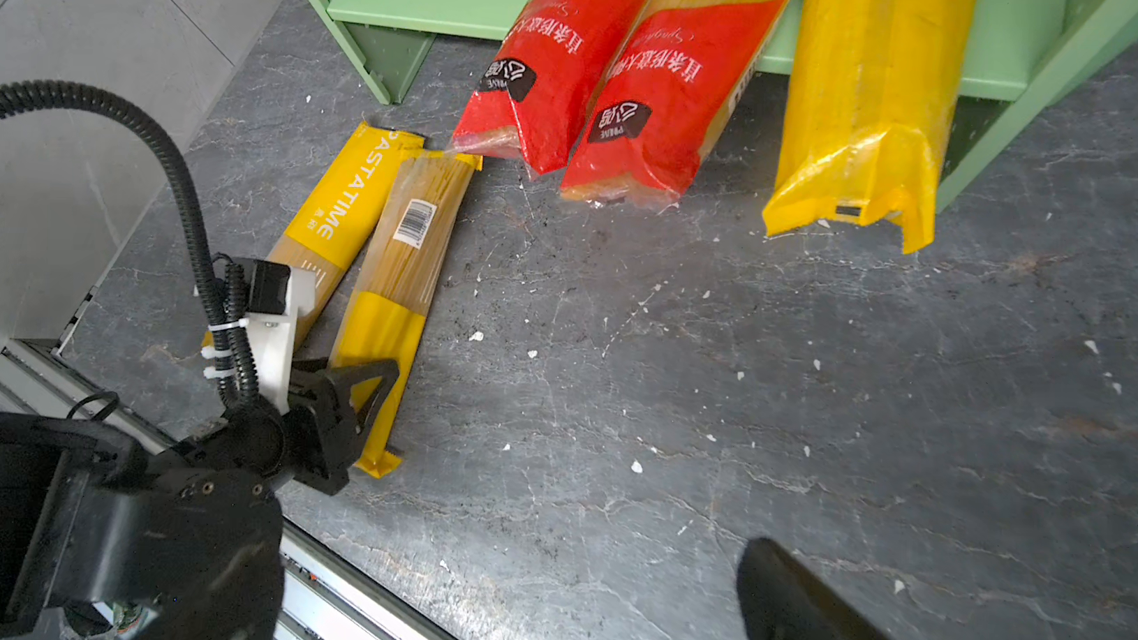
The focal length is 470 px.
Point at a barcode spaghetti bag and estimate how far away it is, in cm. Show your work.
Position in the image: (404, 262)
Opposite edges: (350, 297), (426, 317)
Apparent size = sqrt((426 - 350)^2 + (317 - 297)^2) = 79 px
True size ≈ 6.7 cm
Distance = focal length * true size / apparent size = 470 * 6.7 / 79 = 39.9 cm
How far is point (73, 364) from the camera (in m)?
0.528
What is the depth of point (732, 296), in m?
0.359
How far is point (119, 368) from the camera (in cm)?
50.5
